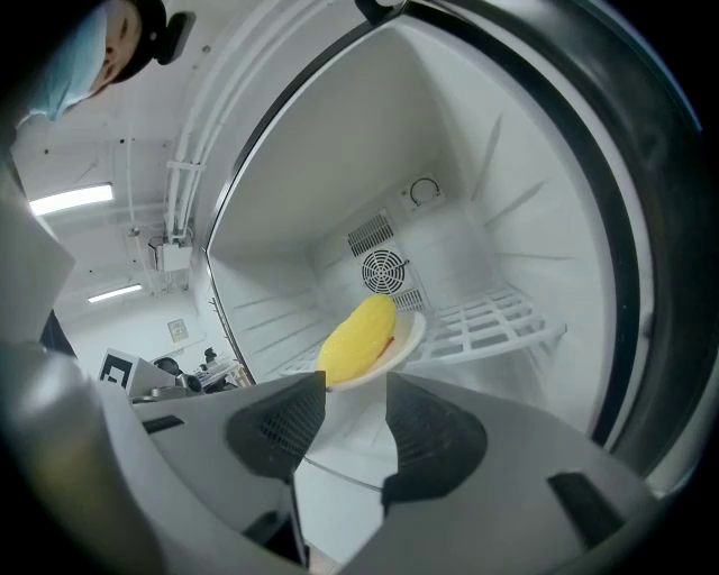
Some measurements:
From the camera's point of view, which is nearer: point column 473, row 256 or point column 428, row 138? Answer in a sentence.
Depth-wise, of point column 473, row 256 and point column 428, row 138, the nearer is point column 428, row 138.

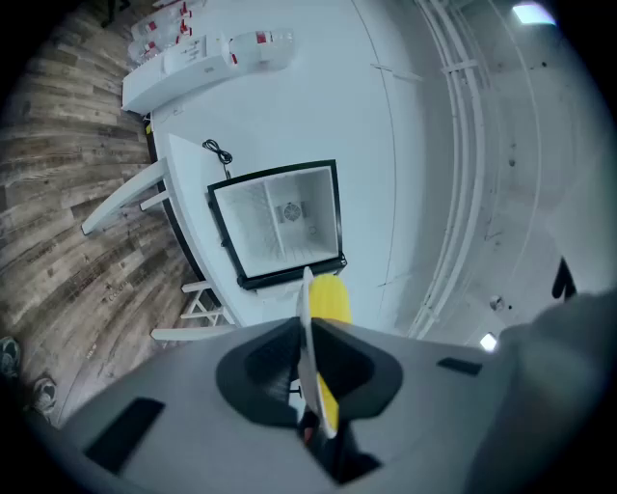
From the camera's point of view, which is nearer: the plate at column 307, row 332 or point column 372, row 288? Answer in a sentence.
Depth-wise, of the plate at column 307, row 332 and point column 372, row 288, the nearer is the plate at column 307, row 332.

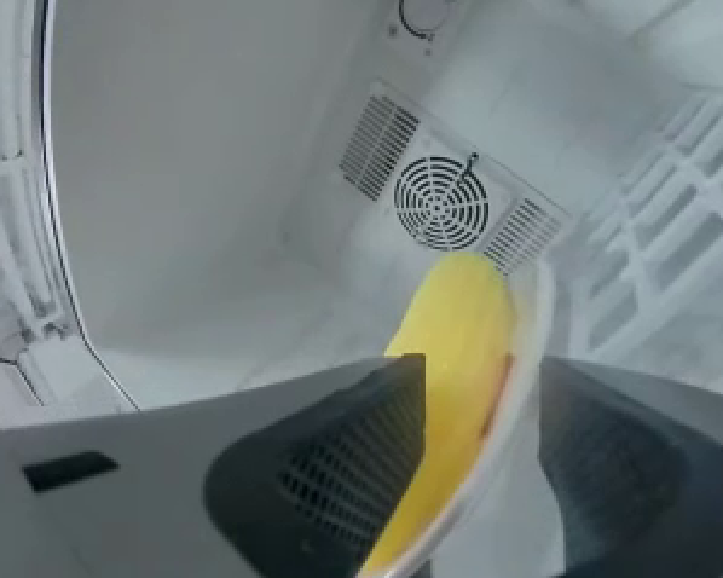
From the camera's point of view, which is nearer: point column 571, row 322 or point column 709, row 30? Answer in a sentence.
Depth-wise, of point column 571, row 322 and point column 709, row 30, the nearer is point column 709, row 30.

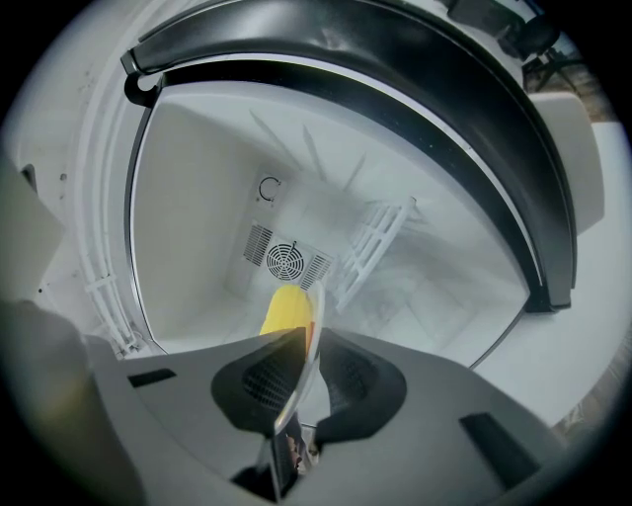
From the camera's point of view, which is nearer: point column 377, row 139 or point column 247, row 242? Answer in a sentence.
Depth-wise, of point column 377, row 139 and point column 247, row 242, the nearer is point column 377, row 139.

